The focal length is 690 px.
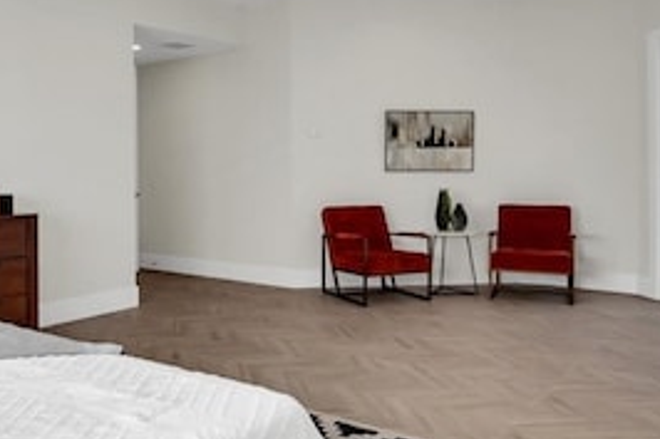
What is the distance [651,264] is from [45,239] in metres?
5.10

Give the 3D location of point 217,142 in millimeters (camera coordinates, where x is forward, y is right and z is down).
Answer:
(7208, -1224, -838)

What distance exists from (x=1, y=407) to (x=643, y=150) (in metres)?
5.97

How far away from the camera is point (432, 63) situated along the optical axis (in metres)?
6.84

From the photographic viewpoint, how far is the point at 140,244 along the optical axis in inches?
317

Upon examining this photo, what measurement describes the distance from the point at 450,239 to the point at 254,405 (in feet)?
17.5

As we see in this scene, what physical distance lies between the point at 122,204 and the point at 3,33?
165 cm

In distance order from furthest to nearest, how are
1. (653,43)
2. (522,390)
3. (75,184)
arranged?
(653,43), (75,184), (522,390)

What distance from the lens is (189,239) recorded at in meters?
7.51

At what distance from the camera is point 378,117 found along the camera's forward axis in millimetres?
6831

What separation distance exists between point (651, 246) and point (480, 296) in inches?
60.2

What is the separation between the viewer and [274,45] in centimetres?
668

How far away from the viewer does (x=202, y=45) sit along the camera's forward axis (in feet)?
22.3

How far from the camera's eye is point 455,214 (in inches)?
262

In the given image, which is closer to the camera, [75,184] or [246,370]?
[246,370]

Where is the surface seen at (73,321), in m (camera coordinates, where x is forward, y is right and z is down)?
(5.21, -1.97, 0.76)

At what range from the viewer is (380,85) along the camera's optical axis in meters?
6.80

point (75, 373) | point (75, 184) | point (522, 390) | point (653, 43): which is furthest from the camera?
point (653, 43)

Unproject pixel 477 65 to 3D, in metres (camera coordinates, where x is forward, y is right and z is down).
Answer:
(6.86, 1.43, -1.55)

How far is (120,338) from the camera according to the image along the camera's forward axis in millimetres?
4756

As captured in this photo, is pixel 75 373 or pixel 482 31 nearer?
pixel 75 373

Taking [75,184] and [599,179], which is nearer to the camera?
[75,184]

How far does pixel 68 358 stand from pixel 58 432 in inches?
24.2
